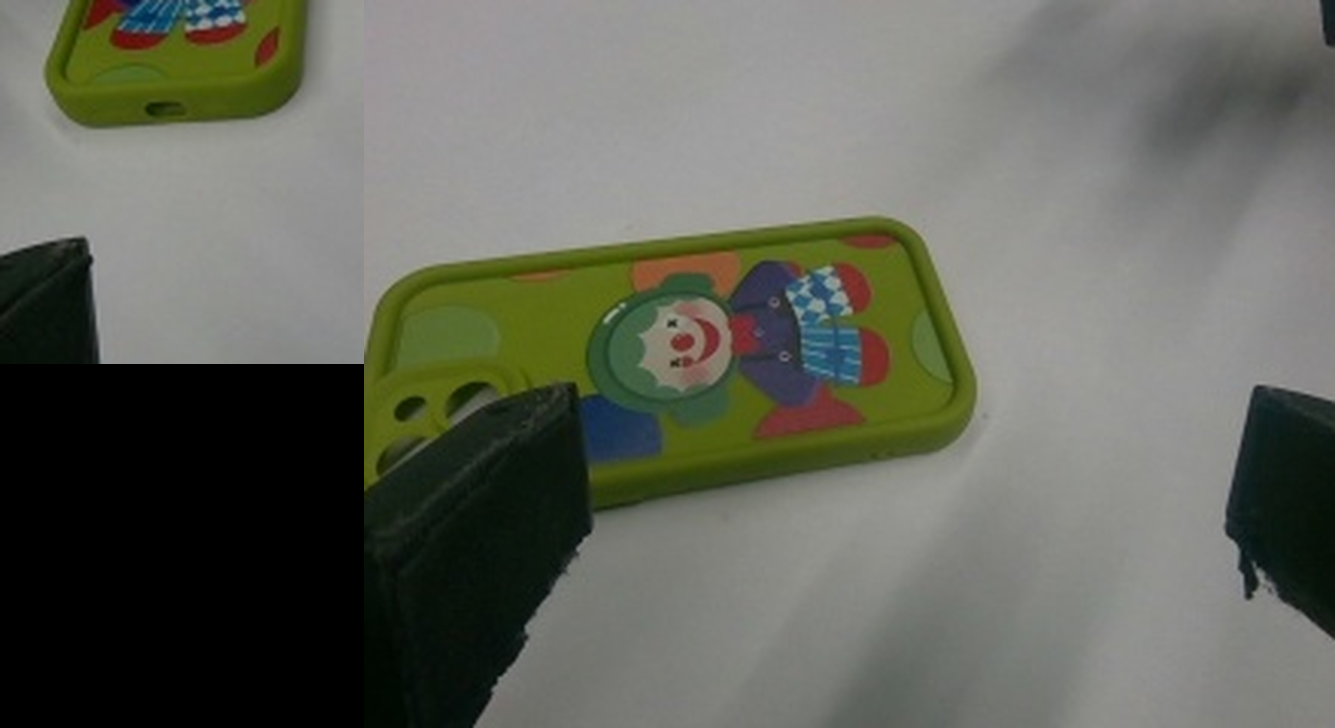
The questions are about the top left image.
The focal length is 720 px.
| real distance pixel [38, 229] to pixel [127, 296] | 37 mm. |
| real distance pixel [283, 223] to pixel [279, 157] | 22 mm. |
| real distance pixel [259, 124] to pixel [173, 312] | 61 mm. |
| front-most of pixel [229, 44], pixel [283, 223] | Pixel [283, 223]. |
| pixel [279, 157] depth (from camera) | 200 mm. |
